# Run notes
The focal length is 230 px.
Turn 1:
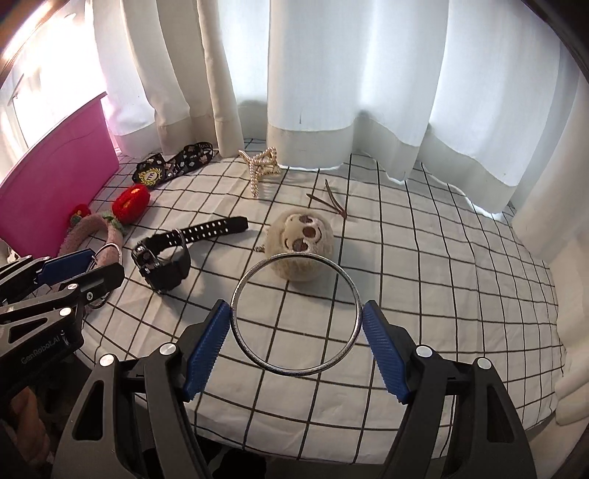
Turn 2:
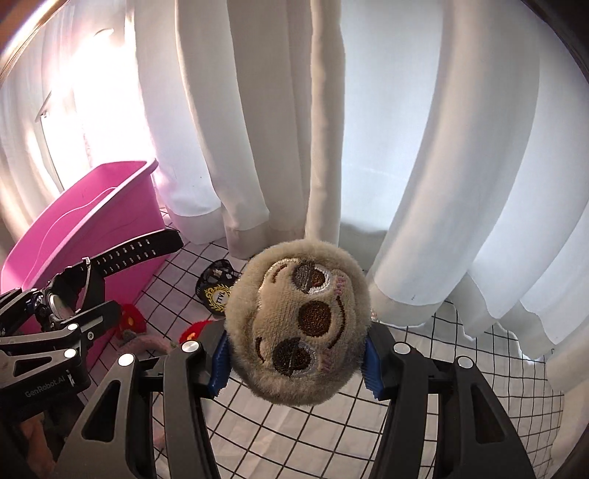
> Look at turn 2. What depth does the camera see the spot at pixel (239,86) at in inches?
The spot at pixel (239,86) sits about 7.9 in away.
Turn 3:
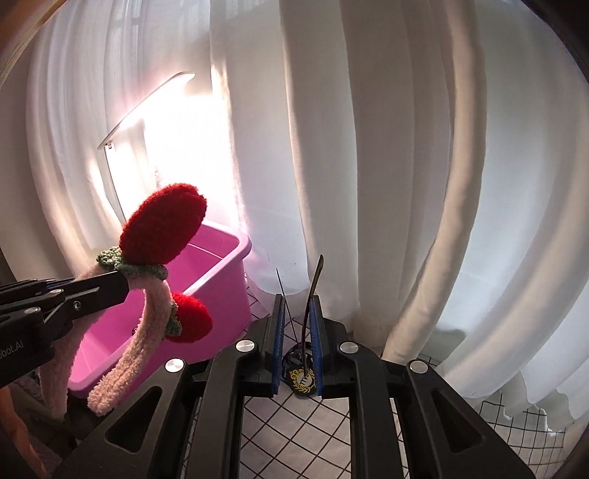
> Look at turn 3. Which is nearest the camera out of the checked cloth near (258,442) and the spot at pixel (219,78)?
The spot at pixel (219,78) sits closer.
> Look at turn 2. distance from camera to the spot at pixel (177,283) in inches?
I'd estimate 14.1 in.
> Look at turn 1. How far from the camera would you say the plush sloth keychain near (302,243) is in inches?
The camera is 8.0 in from the plush sloth keychain near (302,243).
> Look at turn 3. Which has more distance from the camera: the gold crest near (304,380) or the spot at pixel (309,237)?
The gold crest near (304,380) is more distant.
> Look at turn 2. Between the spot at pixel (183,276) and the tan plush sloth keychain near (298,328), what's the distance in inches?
Just about 13.7 in.
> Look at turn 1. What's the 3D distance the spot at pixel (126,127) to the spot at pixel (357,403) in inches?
Looks like 23.7 in.
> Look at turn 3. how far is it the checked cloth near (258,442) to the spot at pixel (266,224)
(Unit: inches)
That's roughly 13.2 in.
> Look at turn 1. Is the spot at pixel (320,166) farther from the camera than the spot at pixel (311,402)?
yes
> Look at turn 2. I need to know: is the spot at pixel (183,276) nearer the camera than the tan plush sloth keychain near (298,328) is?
no
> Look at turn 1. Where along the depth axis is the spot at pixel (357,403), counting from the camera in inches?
About 6.2 in from the camera.
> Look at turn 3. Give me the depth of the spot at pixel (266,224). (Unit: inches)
Roughly 12.9 in.
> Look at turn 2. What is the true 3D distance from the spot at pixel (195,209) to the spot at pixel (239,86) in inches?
That's roughly 9.3 in.
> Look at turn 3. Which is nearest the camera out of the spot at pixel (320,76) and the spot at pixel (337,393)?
Should be the spot at pixel (337,393).
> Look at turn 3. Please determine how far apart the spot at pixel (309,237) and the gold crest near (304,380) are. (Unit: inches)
Roughly 9.0 in in a straight line.
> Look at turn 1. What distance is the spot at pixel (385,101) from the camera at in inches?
Approximately 10.4 in.
